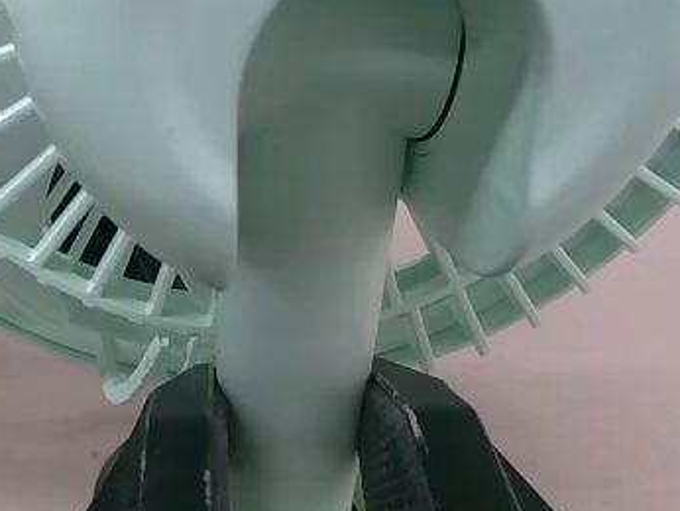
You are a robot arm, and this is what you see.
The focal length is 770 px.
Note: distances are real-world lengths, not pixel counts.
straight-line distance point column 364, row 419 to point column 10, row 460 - 17.4 centimeters.
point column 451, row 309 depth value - 11.4 centimeters.
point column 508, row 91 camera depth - 6.3 centimeters.
